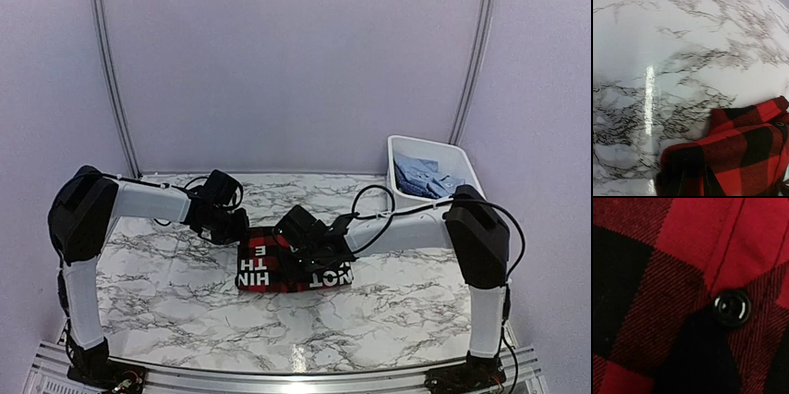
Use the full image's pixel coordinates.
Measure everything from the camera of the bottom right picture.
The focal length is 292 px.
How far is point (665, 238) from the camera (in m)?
0.09
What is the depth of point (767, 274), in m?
0.09
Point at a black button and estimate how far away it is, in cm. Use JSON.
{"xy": [731, 307], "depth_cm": 8.8}
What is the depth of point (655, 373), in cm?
8.9
